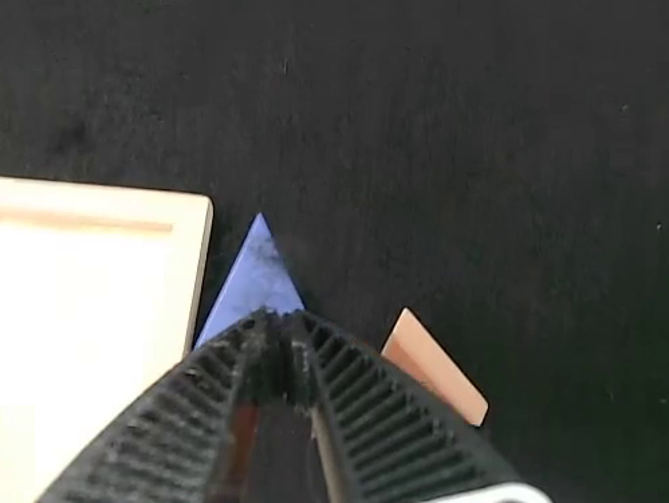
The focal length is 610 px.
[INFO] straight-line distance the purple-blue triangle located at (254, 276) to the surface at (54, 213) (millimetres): 68
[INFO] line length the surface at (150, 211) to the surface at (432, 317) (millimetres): 95
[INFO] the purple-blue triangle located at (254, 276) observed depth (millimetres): 183
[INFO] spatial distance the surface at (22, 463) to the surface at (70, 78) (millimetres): 131
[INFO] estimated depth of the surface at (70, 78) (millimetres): 219
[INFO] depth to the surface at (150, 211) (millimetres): 193
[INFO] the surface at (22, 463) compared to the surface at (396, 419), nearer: surface at (396, 419)
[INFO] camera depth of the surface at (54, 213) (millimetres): 192
